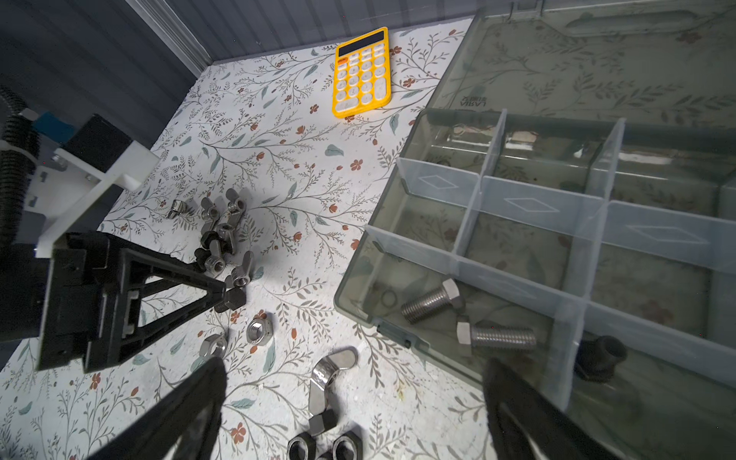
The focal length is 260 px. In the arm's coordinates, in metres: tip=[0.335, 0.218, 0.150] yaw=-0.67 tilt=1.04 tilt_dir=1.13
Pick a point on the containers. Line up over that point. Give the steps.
Containers: pixel (470, 265)
Where the gripper would land: (413, 377)
Error right in the image ≈ 0.055 m
Error up in the image ≈ 0.061 m
Image right, in the arm's axes = (cos(yaw), sin(yaw)) = (cos(-0.67), sin(-0.67)) = (0.784, -0.621)
Image up, in the arm's axes = (-sin(yaw), cos(yaw)) = (0.621, 0.784)
Move = error right × image right + error up × image up = 0.055 × (0.784, -0.621) + 0.061 × (0.621, 0.784) = (0.081, 0.014) m
New position = tip + move = (0.335, 0.218) + (0.081, 0.014) = (0.416, 0.232) m
Distance to move = √(0.081² + 0.014²) = 0.082 m
Lined up before moving (within 0.02 m)? 0.082 ≥ 0.02, so no
